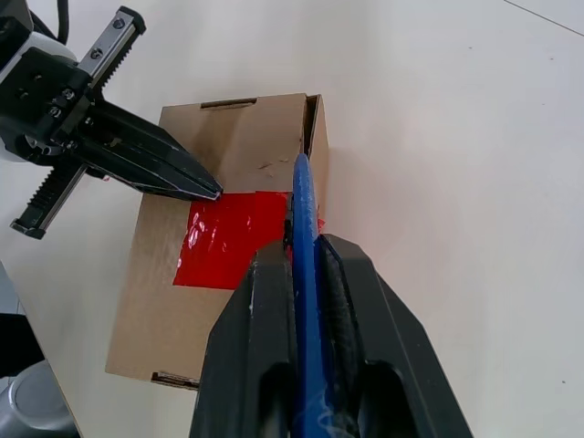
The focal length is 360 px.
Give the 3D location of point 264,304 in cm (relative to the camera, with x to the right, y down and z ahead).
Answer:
(-0.4, 1.5, 6.5)

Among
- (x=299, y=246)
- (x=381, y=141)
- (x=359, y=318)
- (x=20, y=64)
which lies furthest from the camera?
(x=381, y=141)

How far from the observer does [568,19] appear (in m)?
0.21

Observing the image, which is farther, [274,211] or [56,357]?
[56,357]

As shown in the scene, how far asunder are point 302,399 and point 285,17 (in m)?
0.29

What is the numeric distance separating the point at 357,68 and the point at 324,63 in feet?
0.08

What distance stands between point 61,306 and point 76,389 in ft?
0.20

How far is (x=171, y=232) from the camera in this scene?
168 mm

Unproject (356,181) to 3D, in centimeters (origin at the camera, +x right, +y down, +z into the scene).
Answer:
(4.3, -2.3, 22.4)

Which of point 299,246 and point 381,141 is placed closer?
point 299,246

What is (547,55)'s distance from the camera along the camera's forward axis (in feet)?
0.70

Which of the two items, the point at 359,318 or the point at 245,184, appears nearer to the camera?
the point at 359,318

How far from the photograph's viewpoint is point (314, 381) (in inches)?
2.42

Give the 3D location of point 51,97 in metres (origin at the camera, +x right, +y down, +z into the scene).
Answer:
(-0.100, -0.052, 0.152)

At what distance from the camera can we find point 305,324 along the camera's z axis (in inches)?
2.65

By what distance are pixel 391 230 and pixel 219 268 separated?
0.345ft

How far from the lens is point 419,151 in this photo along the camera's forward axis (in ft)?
0.71

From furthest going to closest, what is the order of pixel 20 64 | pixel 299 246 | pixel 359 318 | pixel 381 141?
pixel 381 141, pixel 20 64, pixel 299 246, pixel 359 318

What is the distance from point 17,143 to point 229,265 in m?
0.11

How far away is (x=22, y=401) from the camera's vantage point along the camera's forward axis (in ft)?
1.15

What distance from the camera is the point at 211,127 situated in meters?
0.18

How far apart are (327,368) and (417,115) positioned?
0.660 feet

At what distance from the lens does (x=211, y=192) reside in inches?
6.28
